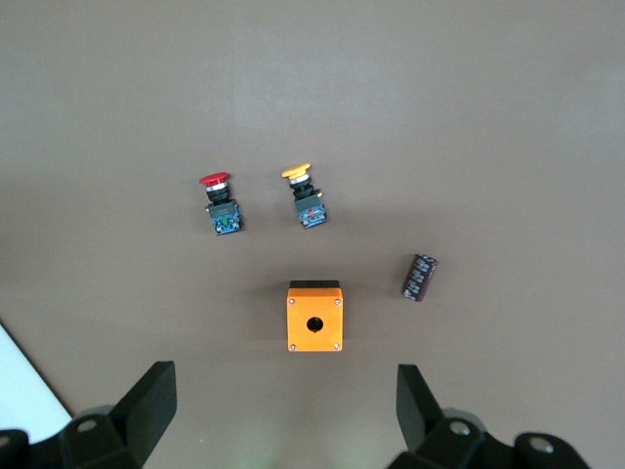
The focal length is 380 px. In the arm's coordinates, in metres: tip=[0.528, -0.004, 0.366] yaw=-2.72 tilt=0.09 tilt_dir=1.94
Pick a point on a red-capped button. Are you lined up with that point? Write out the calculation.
Red-capped button: pixel (218, 178)
Spot straight below the gripper: (305, 228)
Offset right in the image ≈ -0.108 m
Offset up in the image ≈ 0.066 m
Image right, in the arm's axes = (cos(yaw), sin(yaw)) = (cos(-2.72), sin(-2.72)) = (-0.912, -0.409)
Image up, in the arm's axes = (-sin(yaw), cos(yaw)) = (0.409, -0.912)
Move = offset right · image right + offset up · image up = -0.108 · (-0.912, -0.409) + 0.066 · (0.409, -0.912) = (0.125, -0.016) m
Target = tip + move = (0.528, -0.004) + (0.125, -0.016) = (0.653, -0.020) m
Length of the move = √(0.125² + (-0.016)²) = 0.126 m
Lined up (within 0.02 m)? 0.126 ≥ 0.02, so no
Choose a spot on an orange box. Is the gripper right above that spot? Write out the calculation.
Orange box: pixel (313, 300)
Spot straight below the gripper: (305, 228)
Offset right in the image ≈ 0.011 m
Offset up in the image ≈ -0.088 m
Image right, in the arm's axes = (cos(yaw), sin(yaw)) = (cos(-2.72), sin(-2.72)) = (-0.912, -0.409)
Image up, in the arm's axes = (-sin(yaw), cos(yaw)) = (0.409, -0.912)
Move = offset right · image right + offset up · image up = 0.011 · (-0.912, -0.409) + (-0.088) · (0.409, -0.912) = (-0.046, 0.076) m
Target = tip + move = (0.528, -0.004) + (-0.046, 0.076) = (0.482, 0.072) m
Length of the move = √((-0.046)² + 0.076²) = 0.089 m
Lined up (within 0.02 m)? 0.089 ≥ 0.02, so no
